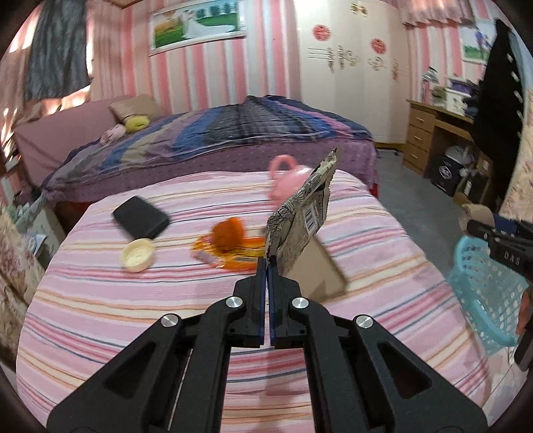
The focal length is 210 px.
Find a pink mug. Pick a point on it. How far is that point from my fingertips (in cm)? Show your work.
Where the fingertips would meet: pixel (266, 265), depth ~ 13.1 cm
Pink mug: pixel (287, 182), depth ~ 32.0 cm
Forward = object depth - fingertip depth = 32.0 - 13.1 = 18.9 cm
Right of the fingertips ~ 3.3 cm
Down from the fingertips ~ -8.1 cm
Distance = sqrt(forward**2 + right**2 + down**2) = sqrt(18.9**2 + 3.3**2 + (-8.1)**2) = 20.8 cm
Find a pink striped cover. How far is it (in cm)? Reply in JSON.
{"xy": [108, 317], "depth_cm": 18.5}
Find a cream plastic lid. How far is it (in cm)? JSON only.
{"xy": [137, 256], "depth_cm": 28.2}
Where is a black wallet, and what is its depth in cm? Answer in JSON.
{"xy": [137, 217], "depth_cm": 34.5}
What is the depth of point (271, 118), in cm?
102.0
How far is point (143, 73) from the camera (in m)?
1.985
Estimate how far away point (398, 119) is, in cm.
209.6
